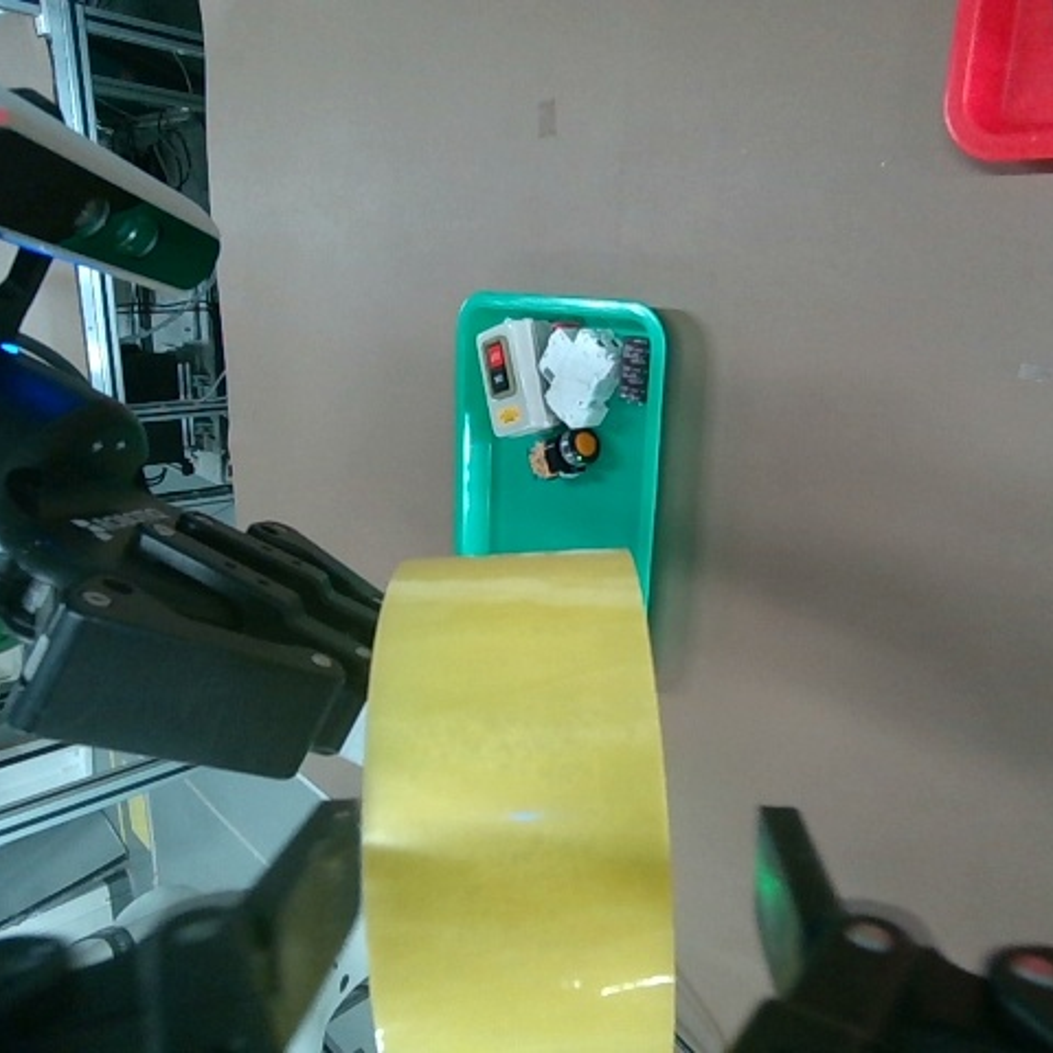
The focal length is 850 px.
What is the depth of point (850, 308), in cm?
58.5
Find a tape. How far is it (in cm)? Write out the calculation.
Location: (518, 878)
Endpoints: (365, 802), (665, 802)
Size in pixels = 665 − 365 = 300 px
Real size ≈ 4.9 cm
Depth = focal length × real size ÷ size in pixels = 850 × 4.9 ÷ 300 = 13.9 cm
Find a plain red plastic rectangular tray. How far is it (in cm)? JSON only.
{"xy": [1040, 88], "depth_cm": 47.5}
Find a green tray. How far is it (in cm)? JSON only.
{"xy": [510, 510], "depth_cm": 85.5}
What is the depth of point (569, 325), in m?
0.733
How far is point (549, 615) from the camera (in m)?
0.158
